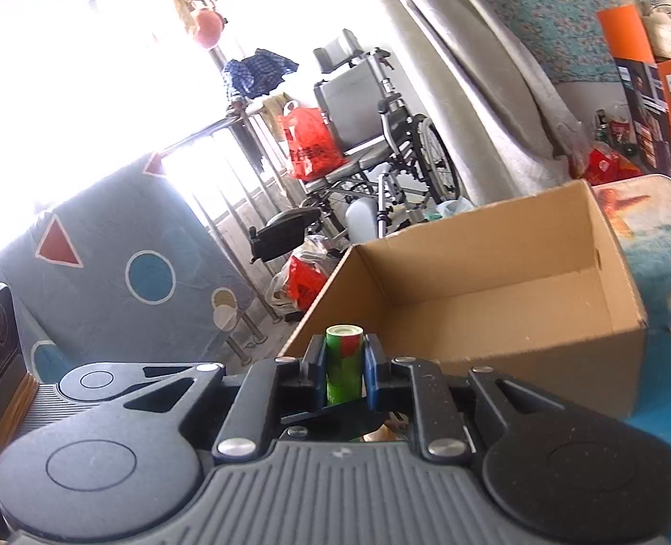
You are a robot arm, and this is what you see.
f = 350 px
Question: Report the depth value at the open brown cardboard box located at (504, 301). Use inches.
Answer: ~16 inches

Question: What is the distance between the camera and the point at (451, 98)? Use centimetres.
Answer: ~118 centimetres

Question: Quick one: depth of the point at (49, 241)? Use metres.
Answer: ~0.99 metres

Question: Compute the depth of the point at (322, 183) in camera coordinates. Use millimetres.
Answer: ~1551 millimetres

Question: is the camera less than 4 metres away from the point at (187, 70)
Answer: yes

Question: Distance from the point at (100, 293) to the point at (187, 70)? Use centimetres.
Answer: ~147 centimetres

